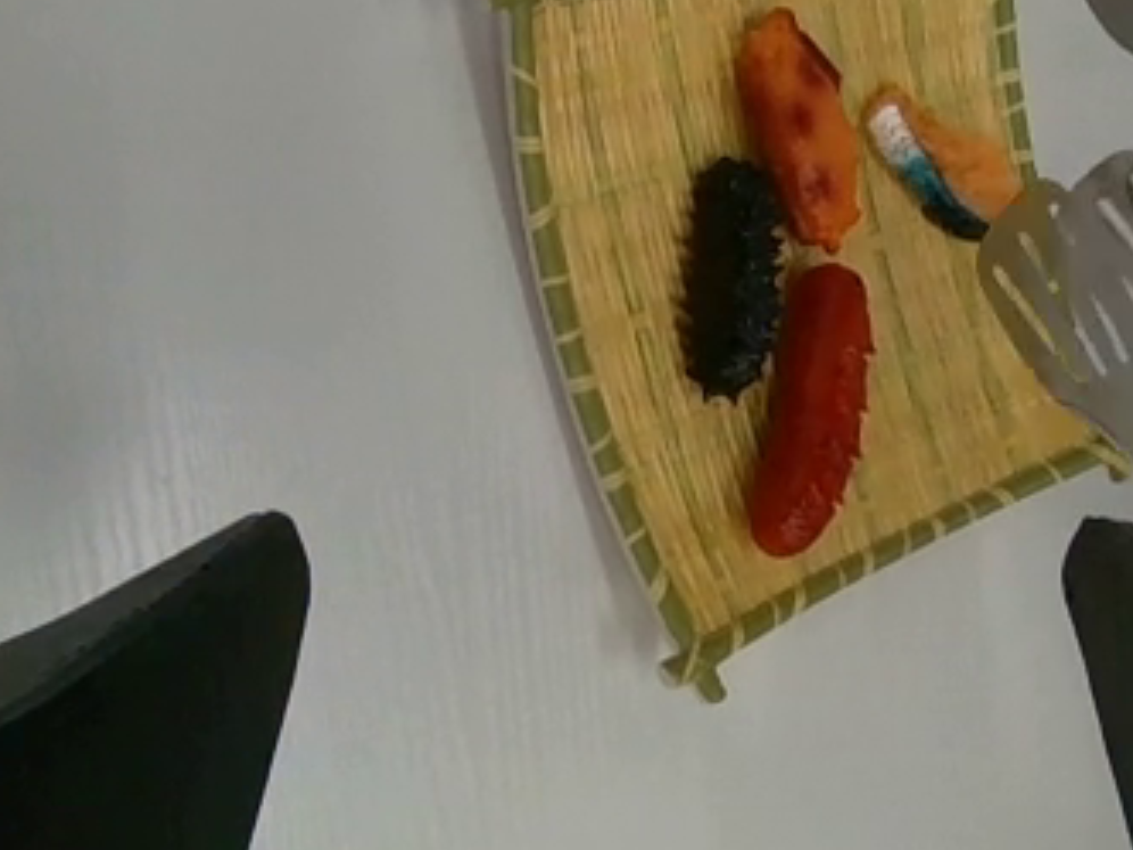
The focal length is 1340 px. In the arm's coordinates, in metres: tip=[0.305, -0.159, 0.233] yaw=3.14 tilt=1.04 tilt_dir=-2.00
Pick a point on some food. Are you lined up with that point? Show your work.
Food: at (817, 411)
Spot straight below the gripper: (183, 484)
Error right in the picture ≈ 0.182 m
Error up in the picture ≈ 0.022 m
Picture right, in the arm's axes = (cos(yaw), sin(yaw)) = (cos(3.14), sin(3.14)) = (-1.000, 0.002)
Picture up, in the arm's axes = (-sin(yaw), cos(yaw)) = (-0.002, -1.000)
Move = error right × picture right + error up × picture up = 0.182 × (-1.000, 0.002) + 0.022 × (-0.002, -1.000) = (-0.182, -0.022) m
New position = tip + move = (0.305, -0.159) + (-0.182, -0.022) = (0.123, -0.181) m
Distance to move = √((-0.182)² + (-0.022)²) = 0.183 m
Lined up (within 0.02 m)? 0.183 ≥ 0.02, so no
